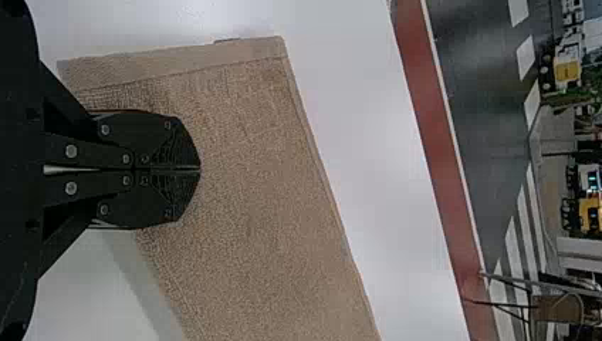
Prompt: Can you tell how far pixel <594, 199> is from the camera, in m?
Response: approx. 7.306 m

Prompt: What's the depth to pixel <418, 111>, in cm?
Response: approx. 237.6 cm

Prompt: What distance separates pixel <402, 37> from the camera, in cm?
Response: approx. 226.2 cm

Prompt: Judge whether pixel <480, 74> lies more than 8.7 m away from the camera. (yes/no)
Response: no

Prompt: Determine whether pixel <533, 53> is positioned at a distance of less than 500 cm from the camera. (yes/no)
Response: no

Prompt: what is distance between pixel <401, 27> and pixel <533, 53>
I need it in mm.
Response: approx. 6515 mm

